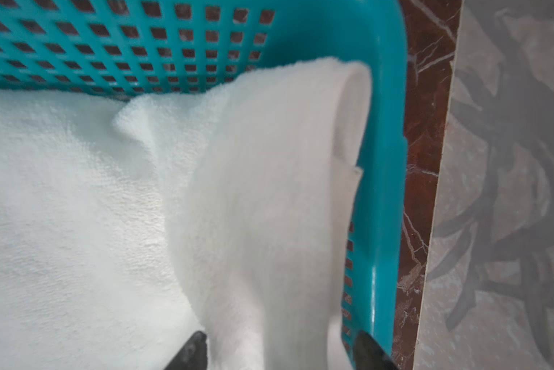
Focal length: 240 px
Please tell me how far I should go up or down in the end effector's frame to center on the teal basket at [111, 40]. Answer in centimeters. For the arm to point straight at the teal basket at [111, 40], its up/down shift in the gripper frame is 9.9 cm up.
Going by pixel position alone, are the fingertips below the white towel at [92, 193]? Yes.
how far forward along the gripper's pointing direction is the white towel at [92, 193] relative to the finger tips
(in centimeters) About 6.9 cm.
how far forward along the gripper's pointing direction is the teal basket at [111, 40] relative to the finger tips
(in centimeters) About 6.8 cm.
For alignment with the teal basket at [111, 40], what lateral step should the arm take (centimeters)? Best guess: 7.3 cm to the left.
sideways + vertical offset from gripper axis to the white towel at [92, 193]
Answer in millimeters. Move 106 mm to the left and 28 mm up.
